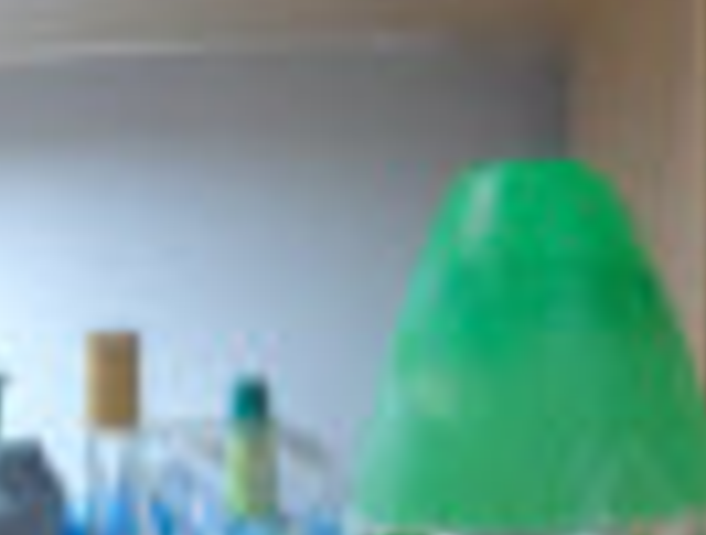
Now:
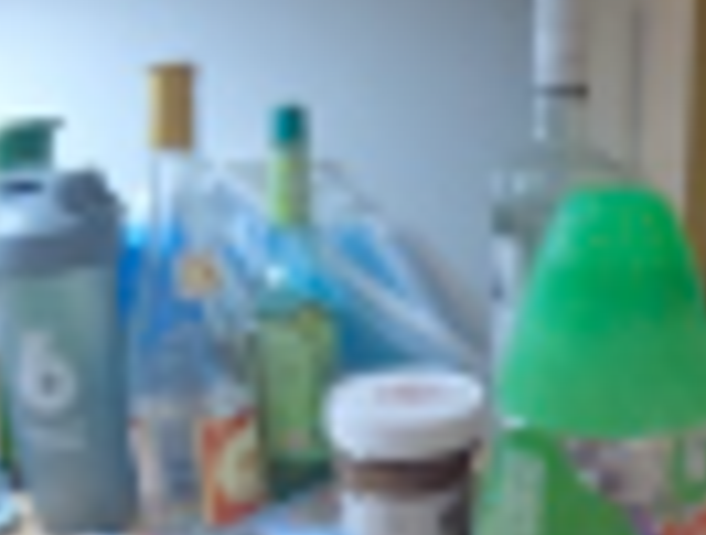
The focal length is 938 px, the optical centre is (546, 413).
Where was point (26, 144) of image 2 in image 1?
out of view
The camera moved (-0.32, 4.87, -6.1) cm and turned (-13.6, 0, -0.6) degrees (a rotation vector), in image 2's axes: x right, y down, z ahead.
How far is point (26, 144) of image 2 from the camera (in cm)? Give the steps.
Match in image 1: out of view, so can't triangulate
Depth by eye ≈ 51.7 cm
